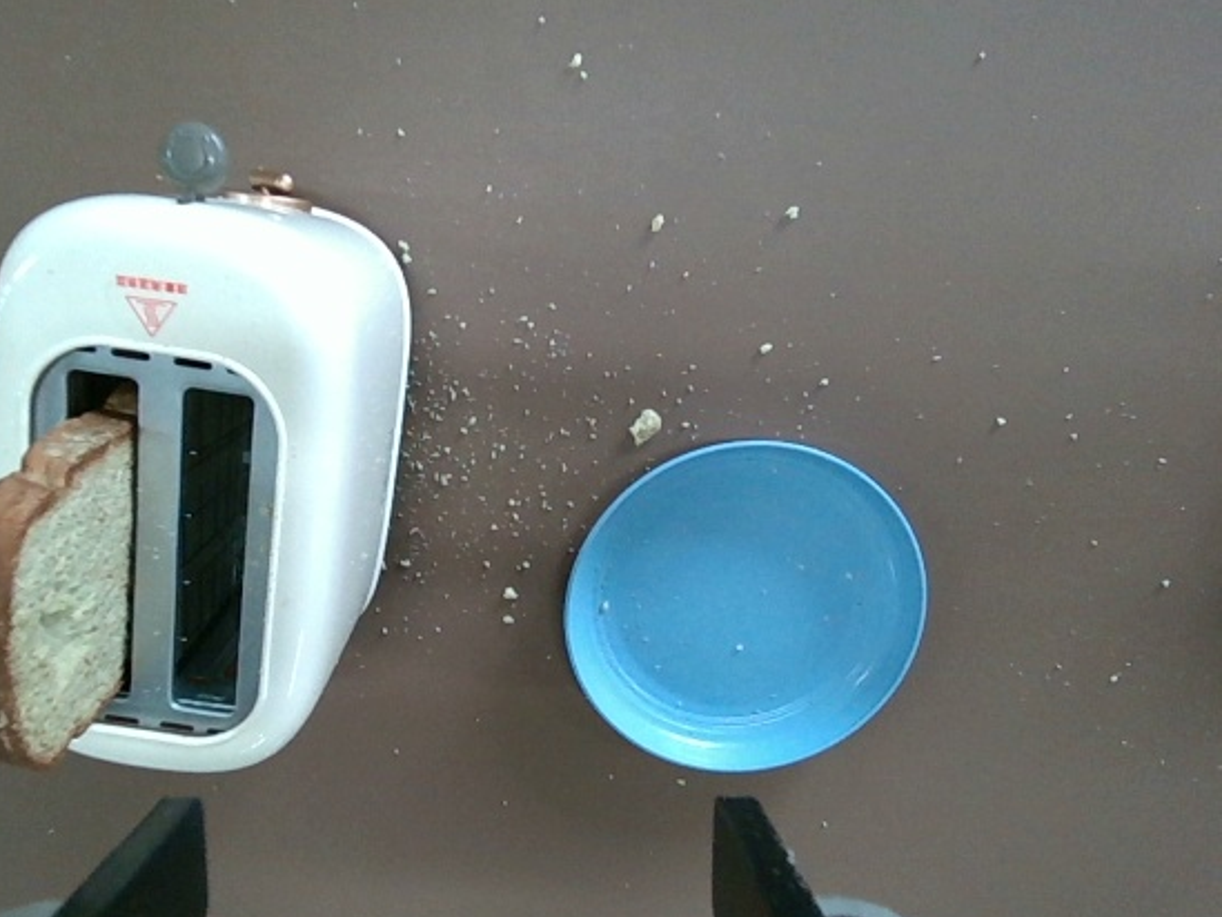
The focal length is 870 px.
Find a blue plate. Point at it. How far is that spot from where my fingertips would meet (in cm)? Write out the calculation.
Where the fingertips would meet: pixel (462, 815), depth ≈ 16.4 cm
Blue plate: pixel (744, 608), depth ≈ 49.0 cm
Ahead = object depth - fingertip depth = 49.0 - 16.4 = 32.6 cm
Right of the fingertips ≈ 14.0 cm
Down from the fingertips ≈ 0.5 cm
Total distance = √(ahead² + right² + down²) = √(32.6² + 14.0² + 0.5²) = 35.5 cm
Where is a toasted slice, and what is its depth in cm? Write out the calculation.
Pixel: (36, 602)
Edge pixels: (32, 764), (43, 439)
Size in the image = √((43 - 32)² + (764 - 439)²) = 325 px
Real size ≈ 10.4 cm
Depth = focal length × real size / size in the image = 870 × 10.4 / 325 = 27.8 cm
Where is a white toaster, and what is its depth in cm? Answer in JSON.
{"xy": [250, 308], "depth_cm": 28.8}
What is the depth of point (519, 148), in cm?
42.5
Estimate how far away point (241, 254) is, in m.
0.287
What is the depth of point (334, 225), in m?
0.381
